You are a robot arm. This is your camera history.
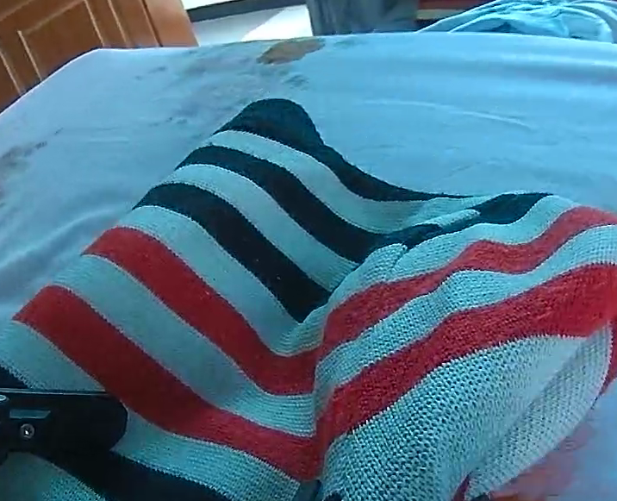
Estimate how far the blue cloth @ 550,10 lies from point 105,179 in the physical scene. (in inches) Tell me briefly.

roughly 23.3in

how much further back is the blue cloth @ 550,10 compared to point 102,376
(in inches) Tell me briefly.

It's 21.5in deeper.

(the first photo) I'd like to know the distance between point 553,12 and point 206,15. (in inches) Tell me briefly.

Looks like 111.8in.

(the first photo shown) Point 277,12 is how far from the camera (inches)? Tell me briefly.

Around 116.5in.

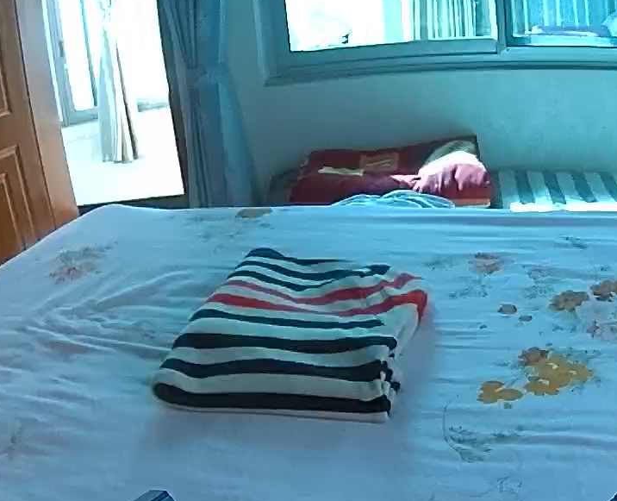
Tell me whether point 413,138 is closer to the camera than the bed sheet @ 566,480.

no

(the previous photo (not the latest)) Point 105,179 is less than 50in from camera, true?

yes

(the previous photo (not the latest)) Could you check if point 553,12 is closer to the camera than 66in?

yes

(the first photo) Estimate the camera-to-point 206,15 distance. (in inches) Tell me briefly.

Maybe 129.0in.

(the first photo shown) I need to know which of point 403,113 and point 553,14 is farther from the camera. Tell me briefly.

Point 553,14 lies farther out.

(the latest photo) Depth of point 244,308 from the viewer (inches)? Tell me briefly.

Close to 26.2in.

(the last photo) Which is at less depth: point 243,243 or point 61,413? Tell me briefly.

Point 61,413, by the look of it.

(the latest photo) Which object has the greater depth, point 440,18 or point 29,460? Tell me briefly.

Point 440,18 is further.

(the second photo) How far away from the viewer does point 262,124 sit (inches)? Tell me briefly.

Depth: 98.2in.

